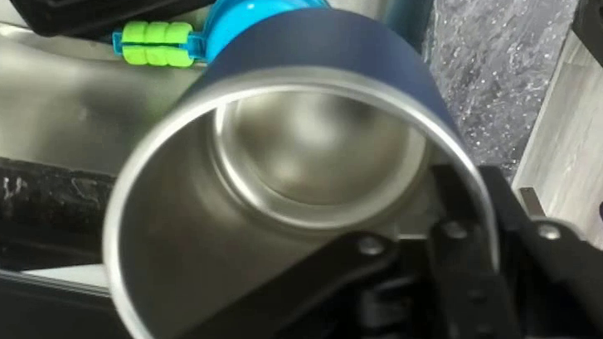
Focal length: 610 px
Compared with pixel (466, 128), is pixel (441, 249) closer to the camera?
Yes
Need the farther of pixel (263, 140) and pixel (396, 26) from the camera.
Pixel (396, 26)
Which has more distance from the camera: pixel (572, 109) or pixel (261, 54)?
Pixel (572, 109)
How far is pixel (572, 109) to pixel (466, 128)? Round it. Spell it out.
One hundred one centimetres
